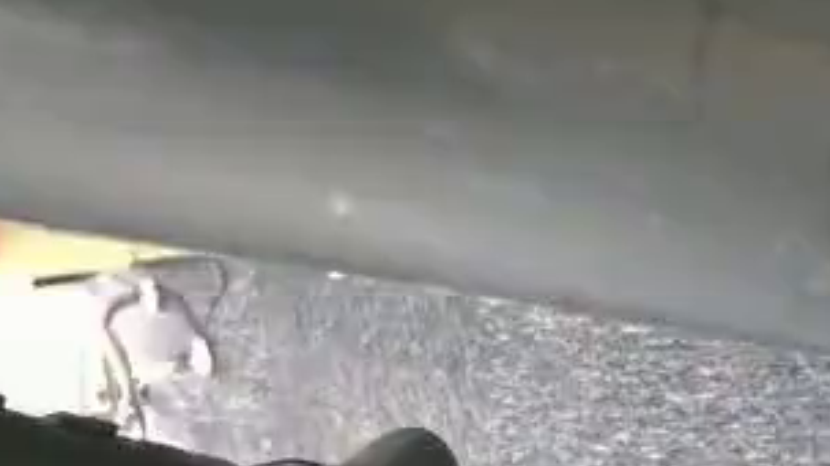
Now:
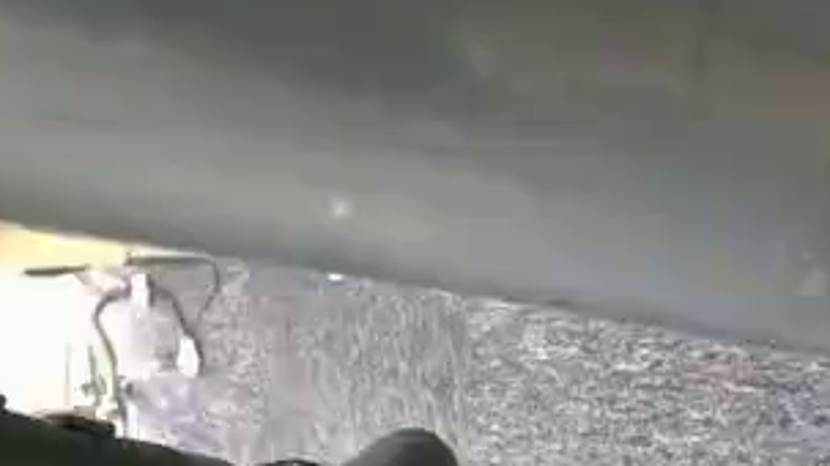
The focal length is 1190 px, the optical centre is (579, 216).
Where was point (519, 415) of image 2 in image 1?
[531, 386]
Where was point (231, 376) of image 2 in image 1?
[245, 373]
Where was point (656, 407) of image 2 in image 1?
[665, 367]
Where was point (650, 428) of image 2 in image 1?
[661, 389]
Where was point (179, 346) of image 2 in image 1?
[191, 347]
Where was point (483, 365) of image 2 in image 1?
[493, 341]
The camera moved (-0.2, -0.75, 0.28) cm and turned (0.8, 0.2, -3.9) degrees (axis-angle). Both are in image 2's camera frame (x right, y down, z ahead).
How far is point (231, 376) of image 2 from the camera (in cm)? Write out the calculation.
In image 1: (245, 373)
Lens distortion: small
Without the rotation = (245, 373) rotated by (-0.8, -0.2, 3.9) degrees = (229, 367)
Shift in y = 367 - 376 = -9 px, too small to triangulate
Depth by eye ≈ 87.8 cm
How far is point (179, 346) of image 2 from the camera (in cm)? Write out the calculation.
In image 1: (191, 347)
Lens distortion: small
Without the rotation = (191, 347) rotated by (-0.8, -0.2, 3.9) degrees = (177, 337)
Shift in y = 337 - 346 = -9 px, too small to triangulate
Depth by eye ≈ 87.9 cm
